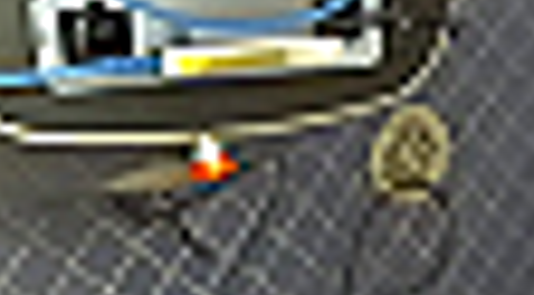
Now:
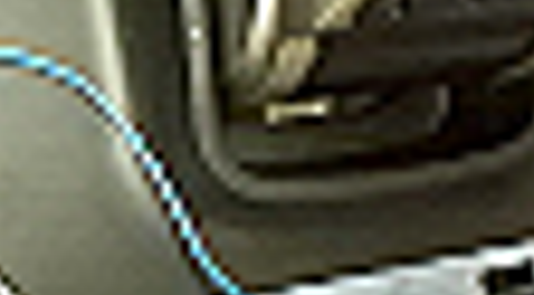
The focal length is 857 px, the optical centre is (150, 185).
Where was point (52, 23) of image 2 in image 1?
out of view
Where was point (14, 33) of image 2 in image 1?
out of view
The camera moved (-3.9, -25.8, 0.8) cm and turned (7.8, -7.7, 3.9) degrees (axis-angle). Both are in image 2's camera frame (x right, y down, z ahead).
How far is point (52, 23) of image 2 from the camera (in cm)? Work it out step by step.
In image 1: out of view, so can't triangulate
Depth by eye: about 41.3 cm
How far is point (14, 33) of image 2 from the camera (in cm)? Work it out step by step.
In image 1: out of view, so can't triangulate
Depth by eye: about 40.8 cm
